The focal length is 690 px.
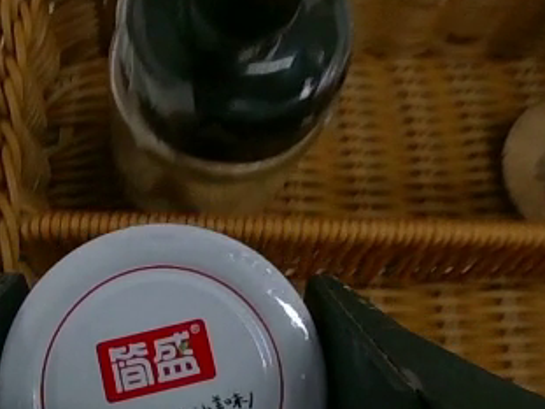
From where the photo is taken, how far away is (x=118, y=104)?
0.183m

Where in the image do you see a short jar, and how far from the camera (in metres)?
(162,390), 0.117 metres

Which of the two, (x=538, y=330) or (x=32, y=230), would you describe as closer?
(x=32, y=230)

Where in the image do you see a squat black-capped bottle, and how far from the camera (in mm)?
(232, 13), 142 mm

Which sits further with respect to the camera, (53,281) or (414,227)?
(414,227)

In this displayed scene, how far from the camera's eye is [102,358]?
0.117 meters

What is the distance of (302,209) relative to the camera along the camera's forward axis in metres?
0.266

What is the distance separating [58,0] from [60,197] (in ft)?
0.235

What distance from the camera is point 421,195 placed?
276 millimetres

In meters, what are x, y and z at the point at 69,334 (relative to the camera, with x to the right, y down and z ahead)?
(-0.036, 0.023, 0.118)

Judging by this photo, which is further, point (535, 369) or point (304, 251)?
point (535, 369)

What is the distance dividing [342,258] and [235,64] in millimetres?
95

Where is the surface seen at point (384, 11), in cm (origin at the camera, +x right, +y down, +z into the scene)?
(4.1, -7.2, 26.1)

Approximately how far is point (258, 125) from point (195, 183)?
0.121 ft

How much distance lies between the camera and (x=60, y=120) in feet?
0.847

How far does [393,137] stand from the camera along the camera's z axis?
0.925 ft

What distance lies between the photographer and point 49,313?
0.118 m

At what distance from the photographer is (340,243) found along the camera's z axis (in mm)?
213

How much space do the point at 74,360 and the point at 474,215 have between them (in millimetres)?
198
